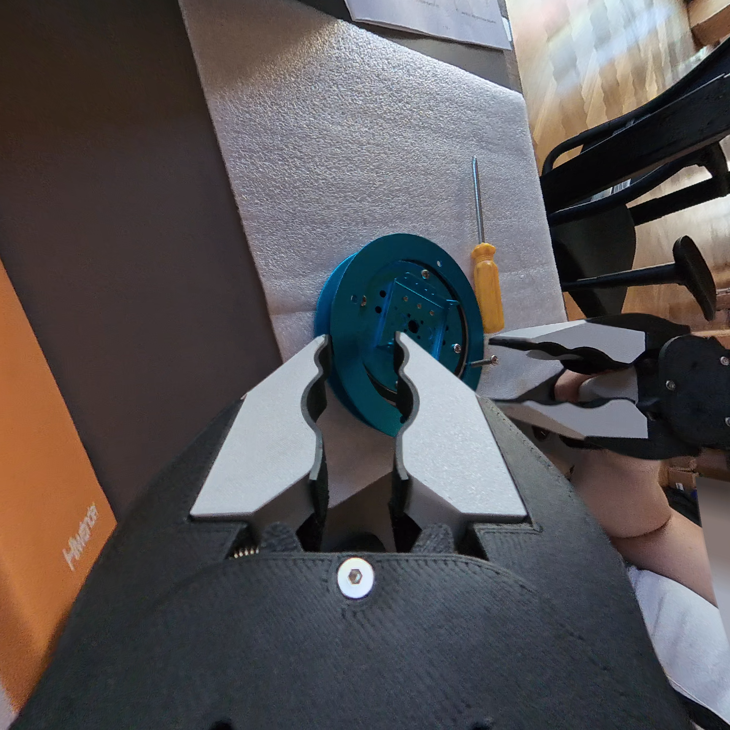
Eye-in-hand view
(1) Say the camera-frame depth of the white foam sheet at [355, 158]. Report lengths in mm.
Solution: Looks like 192 mm.
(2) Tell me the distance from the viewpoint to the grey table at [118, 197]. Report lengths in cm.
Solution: Around 13 cm.
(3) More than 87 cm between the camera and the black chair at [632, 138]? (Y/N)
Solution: N
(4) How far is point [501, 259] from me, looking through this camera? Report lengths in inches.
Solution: 11 in or so.
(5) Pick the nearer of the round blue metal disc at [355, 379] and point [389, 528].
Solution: It's the round blue metal disc at [355, 379].
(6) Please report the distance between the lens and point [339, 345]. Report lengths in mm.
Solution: Maybe 157 mm.
